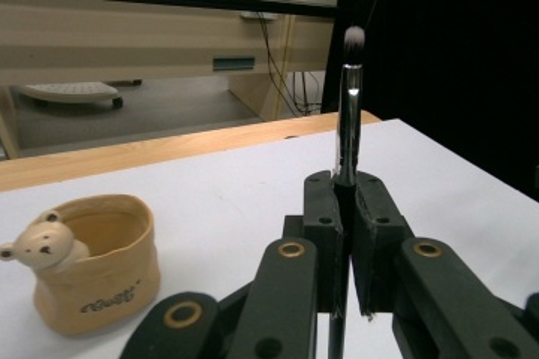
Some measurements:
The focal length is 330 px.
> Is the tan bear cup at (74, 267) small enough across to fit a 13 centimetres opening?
Yes
